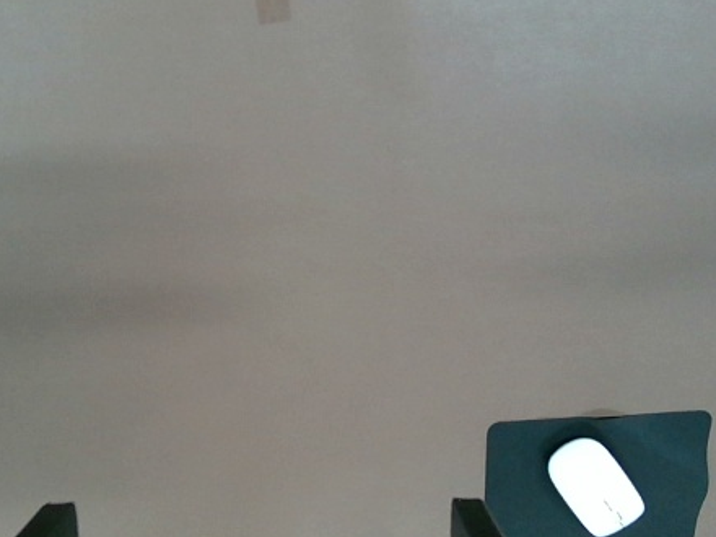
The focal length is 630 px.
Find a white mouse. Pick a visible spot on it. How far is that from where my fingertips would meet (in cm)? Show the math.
Where the fingertips would meet: at (268, 512), depth ~ 16.4 cm
White mouse: at (586, 474), depth ~ 55.9 cm
Ahead = object depth - fingertip depth = 55.9 - 16.4 = 39.5 cm
Right of the fingertips ~ 25.9 cm
Down from the fingertips ~ 11.6 cm
Straight-line distance = sqrt(ahead**2 + right**2 + down**2) = sqrt(39.5**2 + 25.9**2 + 11.6**2) = 48.6 cm
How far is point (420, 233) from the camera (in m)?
0.504
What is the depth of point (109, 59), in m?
0.458
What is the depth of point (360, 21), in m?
0.455
